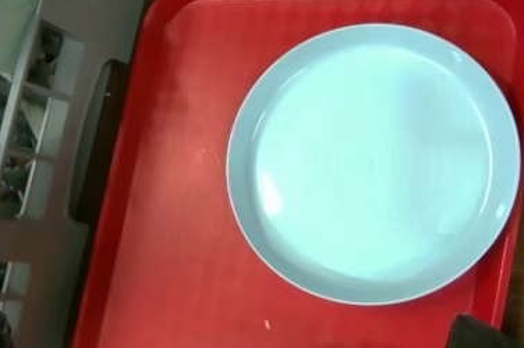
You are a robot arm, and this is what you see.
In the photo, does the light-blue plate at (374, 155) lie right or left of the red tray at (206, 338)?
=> right
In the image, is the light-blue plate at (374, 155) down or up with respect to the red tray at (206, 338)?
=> up
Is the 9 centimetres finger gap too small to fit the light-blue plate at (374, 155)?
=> yep
